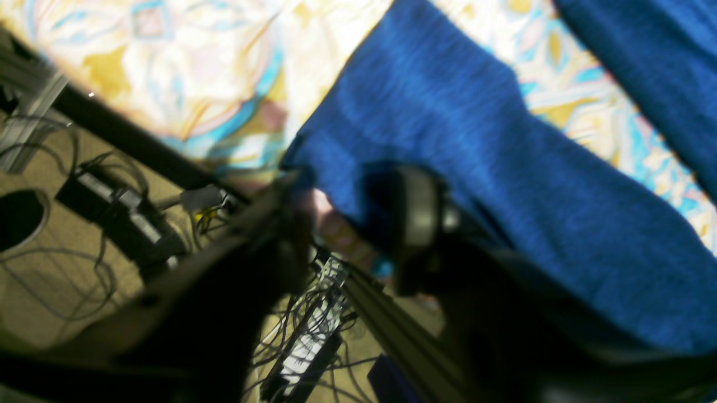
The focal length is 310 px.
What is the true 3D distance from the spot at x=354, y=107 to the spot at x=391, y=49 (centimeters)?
3.0 cm
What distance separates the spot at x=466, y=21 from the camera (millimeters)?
140 mm
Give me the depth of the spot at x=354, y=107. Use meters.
0.120 m
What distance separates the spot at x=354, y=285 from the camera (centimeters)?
73.7 cm
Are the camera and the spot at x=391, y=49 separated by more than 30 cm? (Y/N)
N
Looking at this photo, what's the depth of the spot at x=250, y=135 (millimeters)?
115 mm
